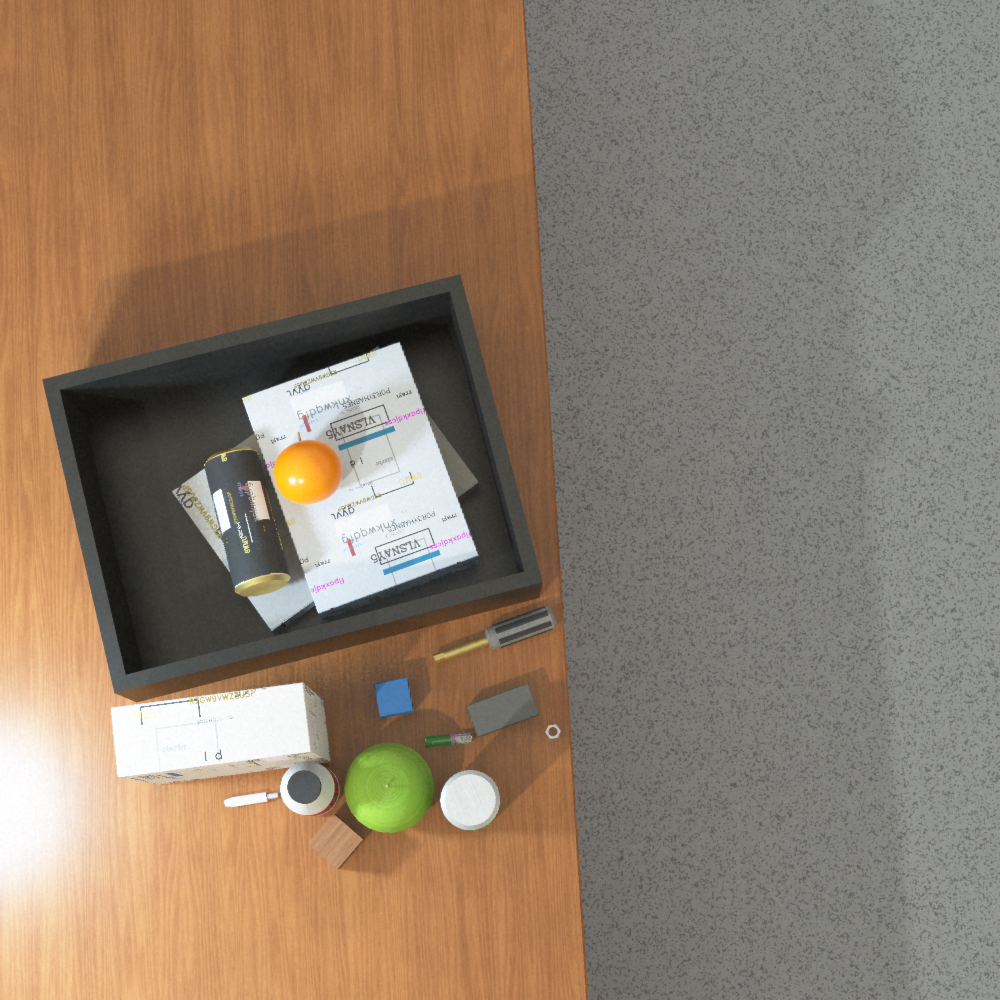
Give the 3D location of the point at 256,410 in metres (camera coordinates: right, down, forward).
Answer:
(-0.232, -0.085, 1.941)

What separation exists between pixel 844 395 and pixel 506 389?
76.7 centimetres

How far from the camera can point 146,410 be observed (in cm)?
200.2

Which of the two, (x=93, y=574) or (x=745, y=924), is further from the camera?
(x=745, y=924)

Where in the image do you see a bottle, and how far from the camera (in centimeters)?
(310,789), 183.3 centimeters

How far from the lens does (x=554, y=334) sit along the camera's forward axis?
2650 millimetres

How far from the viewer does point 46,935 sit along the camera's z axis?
75.59 inches

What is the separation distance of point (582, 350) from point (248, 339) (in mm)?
827

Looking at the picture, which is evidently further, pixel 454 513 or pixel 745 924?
pixel 745 924

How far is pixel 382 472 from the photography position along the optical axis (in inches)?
76.04

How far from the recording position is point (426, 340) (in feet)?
6.61

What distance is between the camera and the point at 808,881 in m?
2.54

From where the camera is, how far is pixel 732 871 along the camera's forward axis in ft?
8.32

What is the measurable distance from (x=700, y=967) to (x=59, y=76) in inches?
51.32

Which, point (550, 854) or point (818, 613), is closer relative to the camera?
point (550, 854)

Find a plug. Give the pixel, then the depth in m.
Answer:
[250, 799], 1.933 m

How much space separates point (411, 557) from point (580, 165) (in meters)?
0.94

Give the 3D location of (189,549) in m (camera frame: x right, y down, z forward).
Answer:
(-0.302, 0.048, 1.979)

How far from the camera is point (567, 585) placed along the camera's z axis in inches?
102.17
